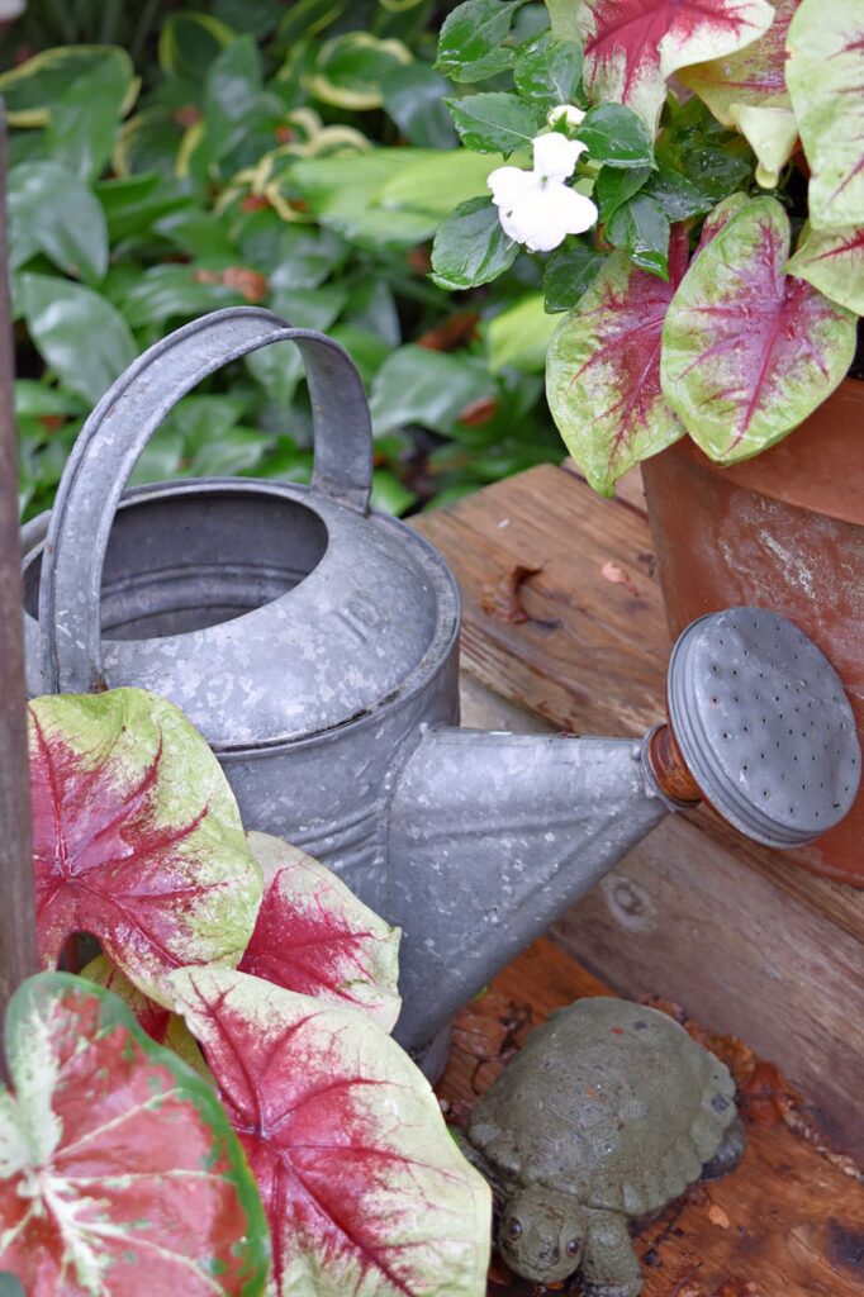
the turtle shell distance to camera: 1146 mm.
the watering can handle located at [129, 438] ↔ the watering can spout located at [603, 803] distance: 277 mm.
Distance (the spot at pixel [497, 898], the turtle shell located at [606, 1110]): 151 mm.
